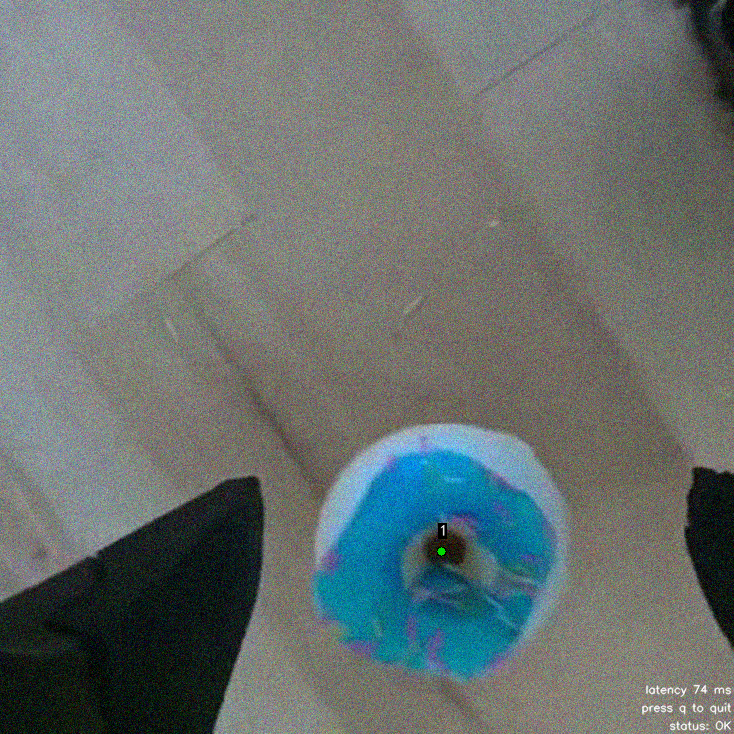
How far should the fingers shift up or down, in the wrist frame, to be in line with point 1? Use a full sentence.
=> To line the gripper up with point 1 in its own frame, it must move 0.8 in down.
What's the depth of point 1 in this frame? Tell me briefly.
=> The camera is separated from point 1 by 5.0 in.
